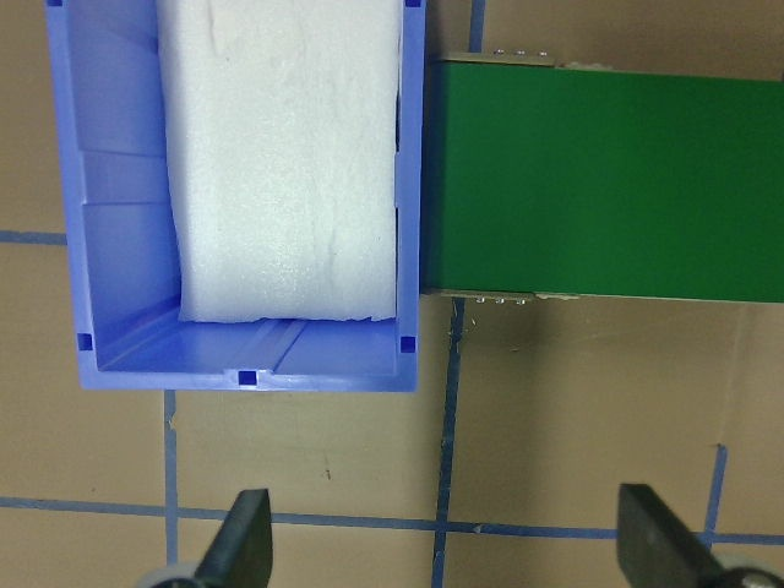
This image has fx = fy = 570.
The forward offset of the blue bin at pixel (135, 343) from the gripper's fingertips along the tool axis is 21.7 cm.
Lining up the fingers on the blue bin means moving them 18.7 cm to the left and 0.1 cm up.
